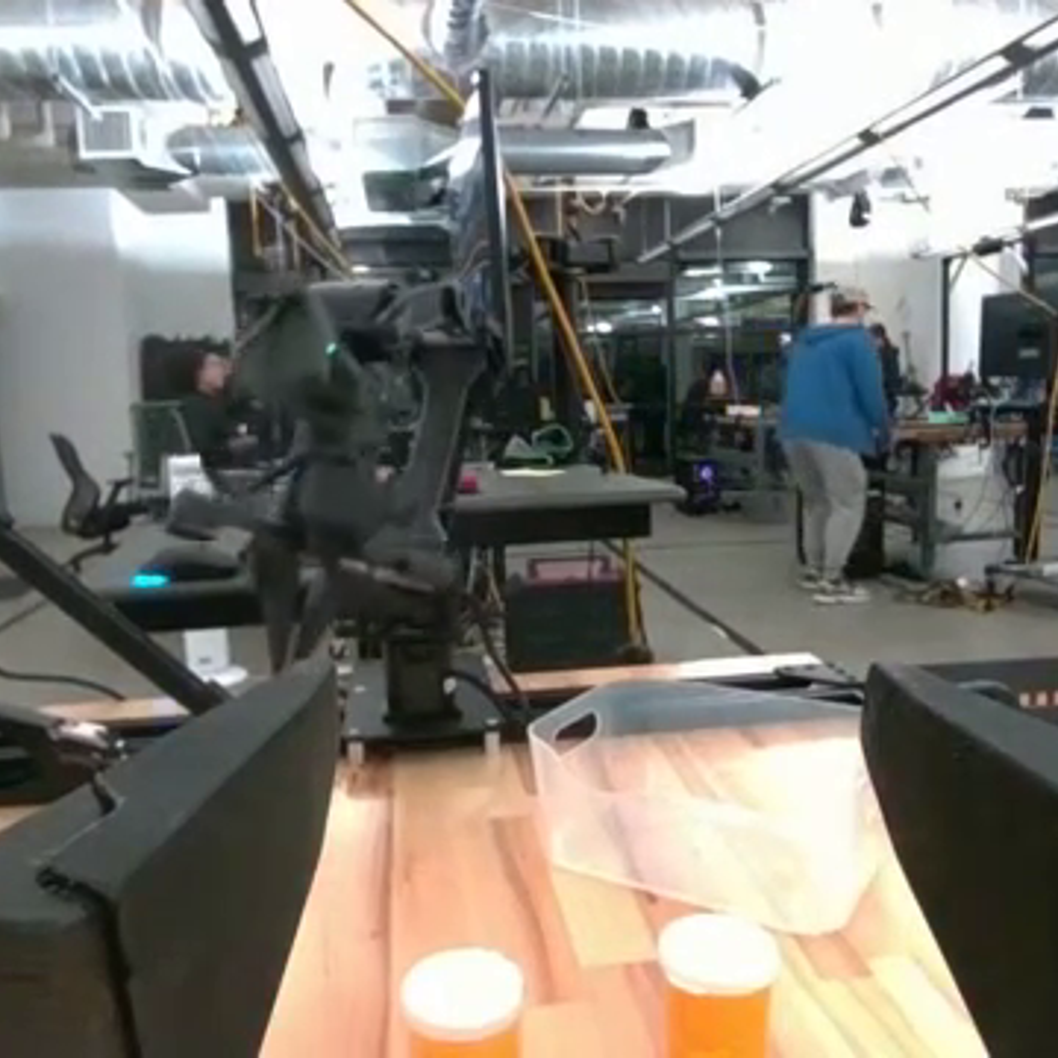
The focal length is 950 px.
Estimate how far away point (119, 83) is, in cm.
406.5
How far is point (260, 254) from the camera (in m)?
5.160
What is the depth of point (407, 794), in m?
0.677
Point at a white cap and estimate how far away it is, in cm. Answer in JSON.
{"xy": [459, 994], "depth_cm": 35.0}
